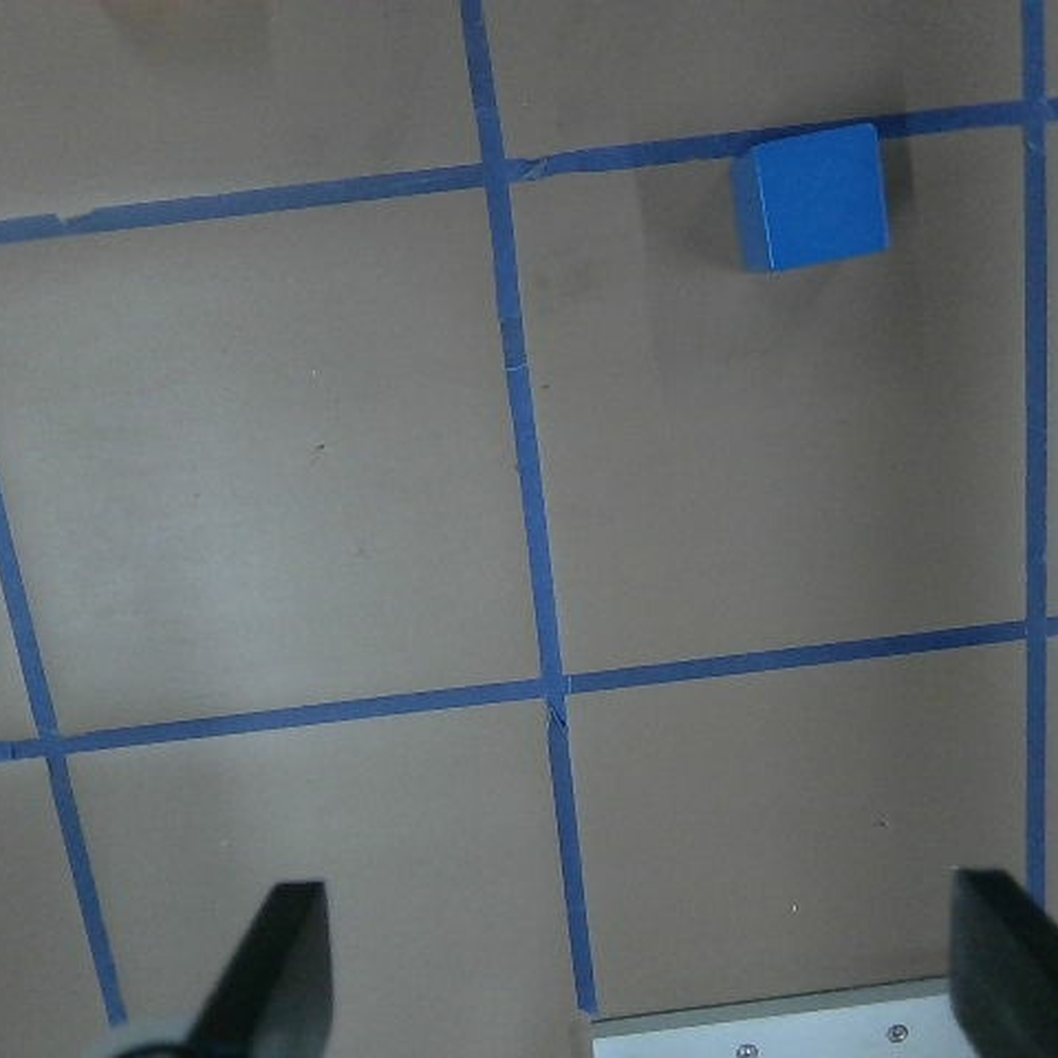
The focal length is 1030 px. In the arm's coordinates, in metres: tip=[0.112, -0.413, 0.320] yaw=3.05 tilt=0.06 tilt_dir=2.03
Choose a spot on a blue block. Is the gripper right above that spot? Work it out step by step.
Blue block: pixel (810, 197)
Going straight down, the gripper lands at: (564, 541)
Error right in the image ≈ 0.098 m
Error up in the image ≈ 0.147 m
Image right, in the arm's axes = (cos(yaw), sin(yaw)) = (cos(3.05), sin(3.05)) = (-0.996, 0.091)
Image up, in the arm's axes = (-sin(yaw), cos(yaw)) = (-0.091, -0.996)
Move = error right × image right + error up × image up = 0.098 × (-0.996, 0.091) + 0.147 × (-0.091, -0.996) = (-0.111, -0.137) m
Goal = tip + move = (0.112, -0.413) + (-0.111, -0.137) = (0.001, -0.550) m
Length of the move = √((-0.111)² + (-0.137)²) = 0.176 m
Lined up (within 0.02 m)? 0.176 ≥ 0.02, so no
